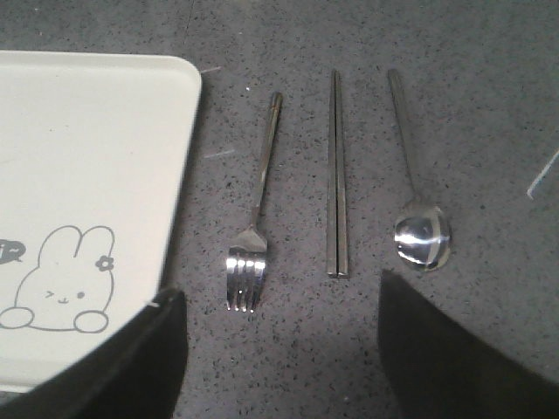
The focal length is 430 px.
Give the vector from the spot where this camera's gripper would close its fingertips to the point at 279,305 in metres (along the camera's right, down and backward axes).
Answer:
(-0.001, 0.033, -0.149)

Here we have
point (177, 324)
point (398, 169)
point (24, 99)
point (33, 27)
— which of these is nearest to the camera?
point (177, 324)

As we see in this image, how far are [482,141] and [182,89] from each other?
0.244m

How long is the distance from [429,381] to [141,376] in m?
0.056

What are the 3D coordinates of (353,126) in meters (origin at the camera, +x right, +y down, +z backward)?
(0.061, -0.058, -0.342)

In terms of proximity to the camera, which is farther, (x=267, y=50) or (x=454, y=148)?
(x=267, y=50)

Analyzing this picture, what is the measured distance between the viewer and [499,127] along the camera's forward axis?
33.8cm

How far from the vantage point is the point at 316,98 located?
35.9 cm

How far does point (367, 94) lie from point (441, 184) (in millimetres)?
101

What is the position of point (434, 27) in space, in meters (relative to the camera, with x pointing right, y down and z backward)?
(0.147, -0.161, -0.405)

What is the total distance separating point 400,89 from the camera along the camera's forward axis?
36.1 centimetres

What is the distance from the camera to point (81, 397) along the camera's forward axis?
68mm

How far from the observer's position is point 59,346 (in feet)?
0.829

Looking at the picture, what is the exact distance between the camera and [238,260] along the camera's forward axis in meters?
0.279

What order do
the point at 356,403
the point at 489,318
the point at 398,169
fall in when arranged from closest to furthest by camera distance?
the point at 356,403 → the point at 489,318 → the point at 398,169

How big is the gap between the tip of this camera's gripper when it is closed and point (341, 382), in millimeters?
147

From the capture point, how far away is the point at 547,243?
0.285 metres

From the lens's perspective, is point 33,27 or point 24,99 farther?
point 33,27

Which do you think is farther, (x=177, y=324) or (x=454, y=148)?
(x=454, y=148)

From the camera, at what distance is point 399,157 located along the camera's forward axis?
12.77 inches

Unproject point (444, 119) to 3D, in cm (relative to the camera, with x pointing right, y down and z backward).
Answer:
(13.3, -6.4, -34.4)

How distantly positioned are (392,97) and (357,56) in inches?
2.23

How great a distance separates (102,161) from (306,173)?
0.153 metres

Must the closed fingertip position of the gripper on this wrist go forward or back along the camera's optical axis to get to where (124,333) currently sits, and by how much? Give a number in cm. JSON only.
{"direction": "back", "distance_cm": 2.8}

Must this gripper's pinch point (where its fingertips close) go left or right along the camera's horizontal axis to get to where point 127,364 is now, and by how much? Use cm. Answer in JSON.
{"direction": "left", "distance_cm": 3.0}

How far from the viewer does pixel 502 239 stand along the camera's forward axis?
0.286 metres

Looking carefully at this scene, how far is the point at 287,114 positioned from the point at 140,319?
0.903ft
